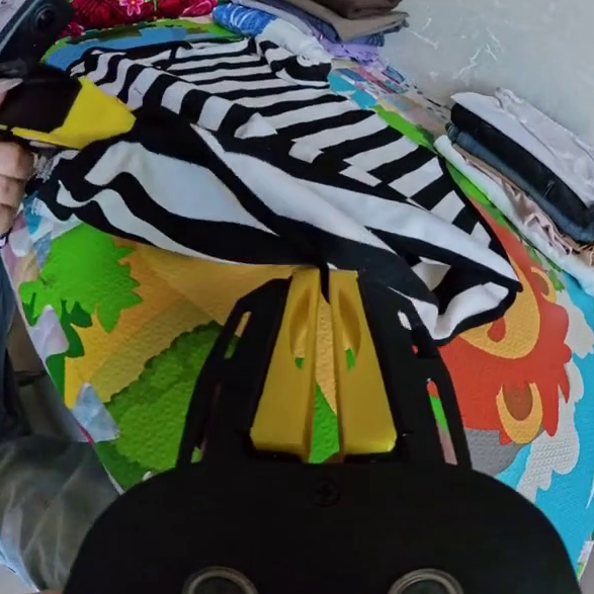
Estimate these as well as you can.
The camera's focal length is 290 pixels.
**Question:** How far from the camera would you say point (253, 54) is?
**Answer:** 62.4 cm.

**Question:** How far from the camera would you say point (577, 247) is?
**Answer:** 44.3 cm.

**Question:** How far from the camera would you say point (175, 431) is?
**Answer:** 22.7 cm.

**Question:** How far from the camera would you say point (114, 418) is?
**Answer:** 21.7 cm.

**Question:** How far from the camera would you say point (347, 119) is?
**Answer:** 53.6 cm.

